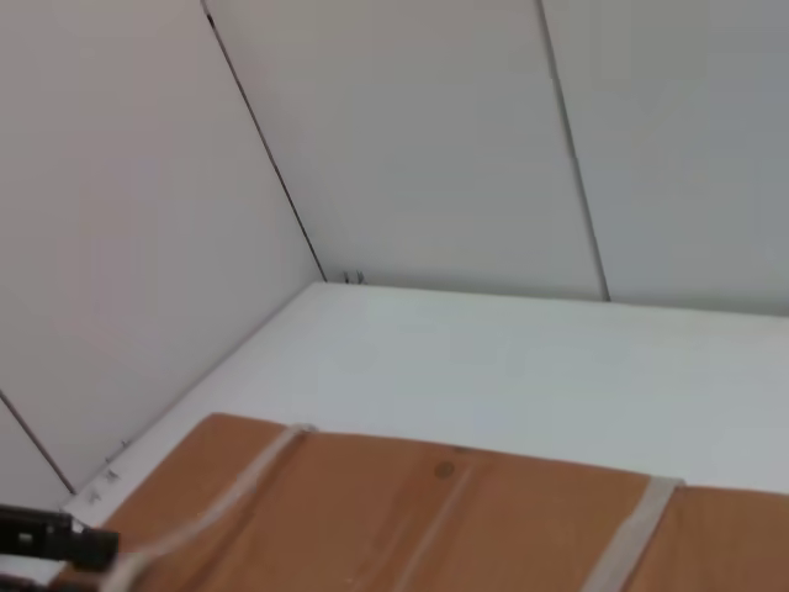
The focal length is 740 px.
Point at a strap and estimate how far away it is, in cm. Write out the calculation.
Location: (618, 561)
Edge pixels: (618, 528), (647, 544)
Size in the image = sqrt((647 - 618)^2 + (544 - 528)^2) = 33 px
Real size ≈ 2.0 cm
Distance from the camera = focal length * real size / size in the image = 740 * 2.0 / 33 = 44.8 cm
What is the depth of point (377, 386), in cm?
73.4
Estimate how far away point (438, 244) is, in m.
0.84
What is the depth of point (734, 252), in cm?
61.3
